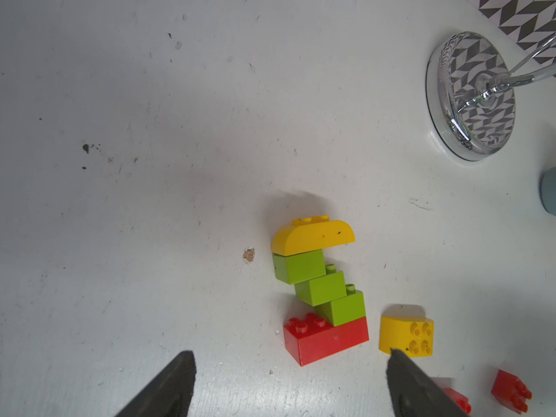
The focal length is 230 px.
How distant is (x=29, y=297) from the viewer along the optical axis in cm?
14.3

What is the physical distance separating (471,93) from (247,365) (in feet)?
1.250

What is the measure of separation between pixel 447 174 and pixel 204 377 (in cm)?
34.0

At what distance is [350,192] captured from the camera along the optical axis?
0.242 metres

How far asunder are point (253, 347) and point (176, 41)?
0.244 m

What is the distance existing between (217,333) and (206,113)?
16.8 centimetres

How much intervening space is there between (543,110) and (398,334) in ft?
1.515

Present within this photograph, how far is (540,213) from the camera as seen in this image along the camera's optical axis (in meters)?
0.369

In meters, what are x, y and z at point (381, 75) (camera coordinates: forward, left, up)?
(0.277, -0.118, 0.142)

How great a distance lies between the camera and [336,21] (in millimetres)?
263

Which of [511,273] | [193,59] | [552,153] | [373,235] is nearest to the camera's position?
[193,59]

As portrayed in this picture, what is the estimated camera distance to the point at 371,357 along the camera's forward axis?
0.229 m

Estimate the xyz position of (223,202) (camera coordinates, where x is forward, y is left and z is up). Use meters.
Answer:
(0.194, 0.045, 0.004)

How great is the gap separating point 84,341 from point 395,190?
0.302 meters

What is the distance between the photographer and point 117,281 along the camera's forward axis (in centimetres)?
16.0

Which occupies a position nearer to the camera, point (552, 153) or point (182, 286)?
point (182, 286)

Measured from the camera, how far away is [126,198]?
16.9 centimetres

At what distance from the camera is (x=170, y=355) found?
16.6cm

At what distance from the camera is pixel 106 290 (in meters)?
0.157

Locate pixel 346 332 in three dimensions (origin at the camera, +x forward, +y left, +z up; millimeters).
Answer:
(186, -56, -95)

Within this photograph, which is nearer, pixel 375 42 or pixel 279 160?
pixel 279 160

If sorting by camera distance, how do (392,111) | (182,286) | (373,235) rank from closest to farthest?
(182,286) → (373,235) → (392,111)

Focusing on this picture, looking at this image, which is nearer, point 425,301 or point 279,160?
point 279,160
